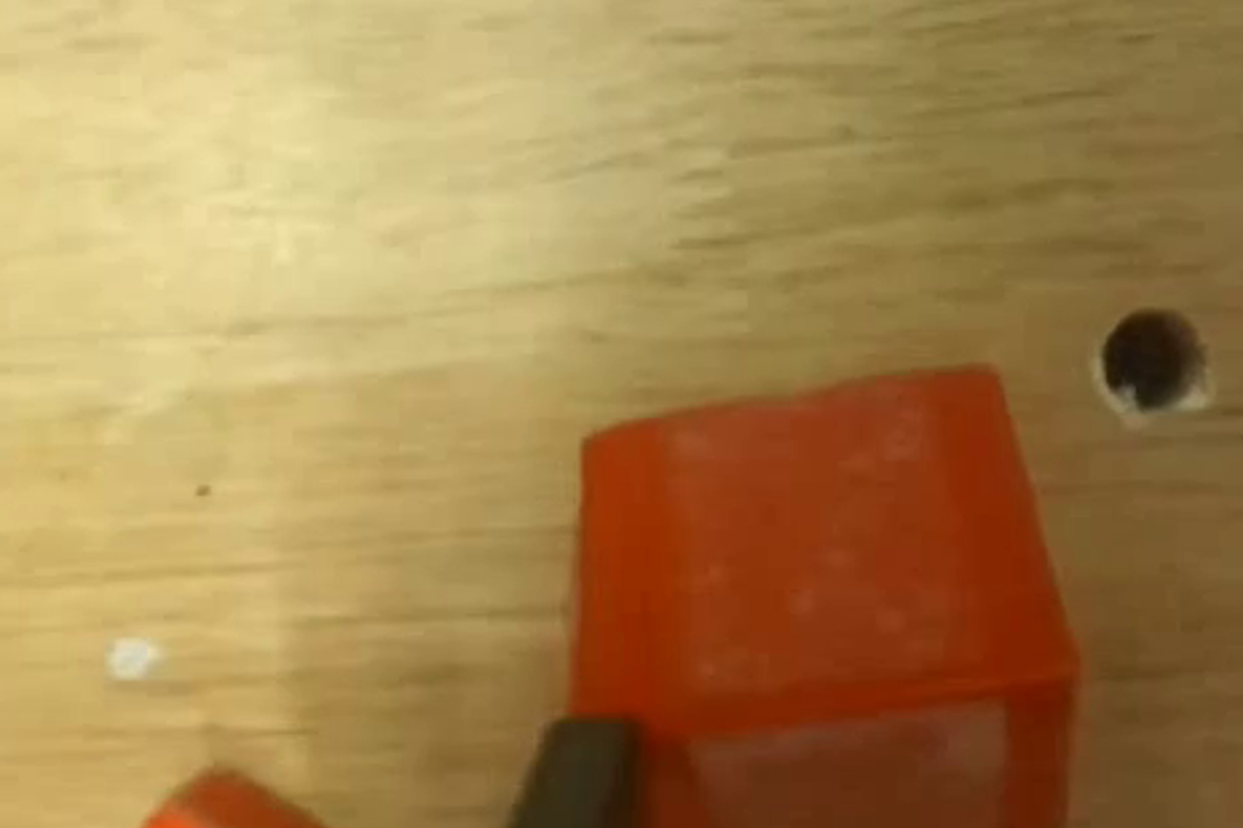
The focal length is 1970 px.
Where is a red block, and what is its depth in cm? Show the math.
Location: (815, 588)
Endpoints: (574, 676), (1055, 593)
Apparent span = √((1055 − 574)² + (676 − 593)²) = 488 px
True span ≈ 4.0 cm
Depth = focal length × true span / apparent span = 1970 × 4.0 / 488 = 16.1 cm
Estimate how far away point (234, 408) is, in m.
0.19
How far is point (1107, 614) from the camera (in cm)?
19.0
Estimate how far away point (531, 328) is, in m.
0.19
